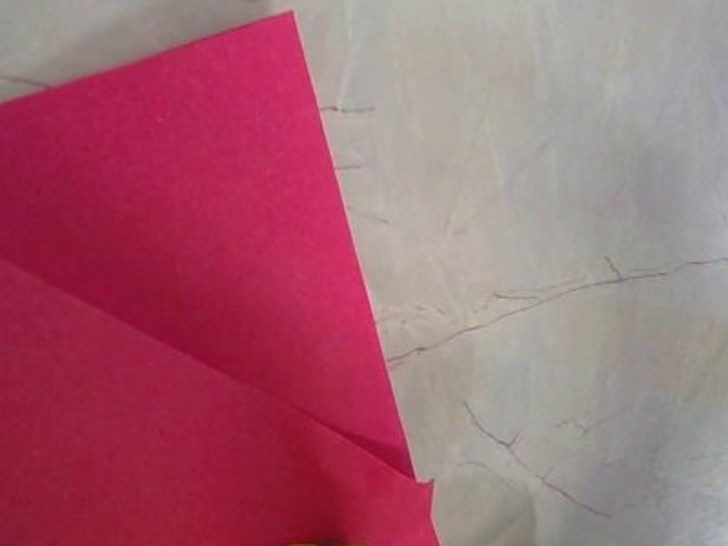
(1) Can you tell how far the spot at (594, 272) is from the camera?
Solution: Maybe 12.9 centimetres.
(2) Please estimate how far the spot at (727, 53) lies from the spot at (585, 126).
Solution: About 5.3 centimetres, straight-line.
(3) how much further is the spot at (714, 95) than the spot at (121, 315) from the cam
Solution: Something like 8.3 centimetres.
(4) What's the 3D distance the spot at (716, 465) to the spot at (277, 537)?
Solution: Just about 14.3 centimetres.
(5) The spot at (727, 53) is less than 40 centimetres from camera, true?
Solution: Yes
